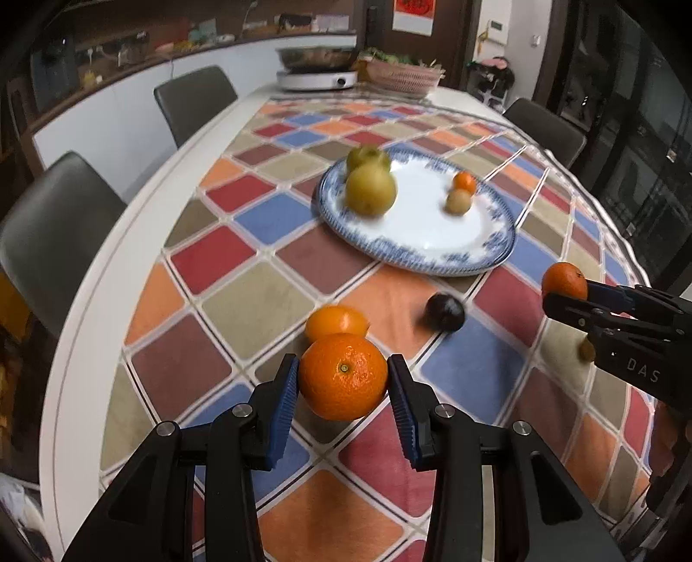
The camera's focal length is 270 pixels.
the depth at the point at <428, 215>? 25.5 cm.
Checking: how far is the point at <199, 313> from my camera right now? 18.6 cm.
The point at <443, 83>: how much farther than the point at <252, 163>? 136.0 cm.
